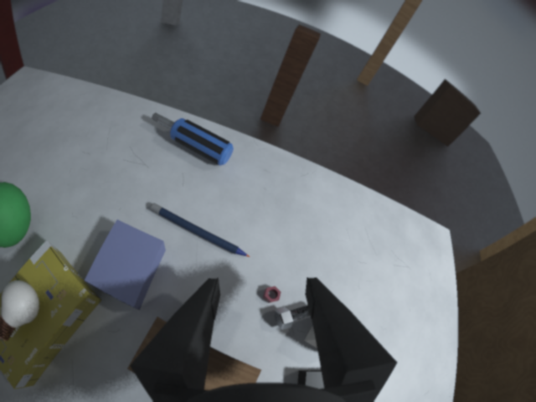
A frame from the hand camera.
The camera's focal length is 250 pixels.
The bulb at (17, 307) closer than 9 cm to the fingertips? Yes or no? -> No.
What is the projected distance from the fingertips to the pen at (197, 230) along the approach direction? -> About 2.0 in.
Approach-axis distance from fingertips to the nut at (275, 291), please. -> About 1.2 in.
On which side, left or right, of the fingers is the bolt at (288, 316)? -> Right.
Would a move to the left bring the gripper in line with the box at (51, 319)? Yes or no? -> Yes.
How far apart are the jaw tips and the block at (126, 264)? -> About 4.0 in.
